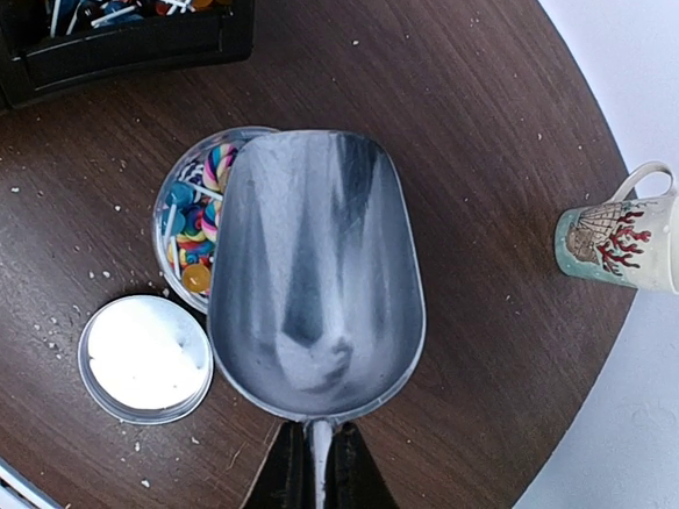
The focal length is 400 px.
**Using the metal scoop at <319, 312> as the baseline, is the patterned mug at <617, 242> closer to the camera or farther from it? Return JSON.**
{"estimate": "farther"}

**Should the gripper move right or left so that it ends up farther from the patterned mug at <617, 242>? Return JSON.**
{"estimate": "left"}

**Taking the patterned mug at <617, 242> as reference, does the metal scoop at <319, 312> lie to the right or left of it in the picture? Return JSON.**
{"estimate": "left"}

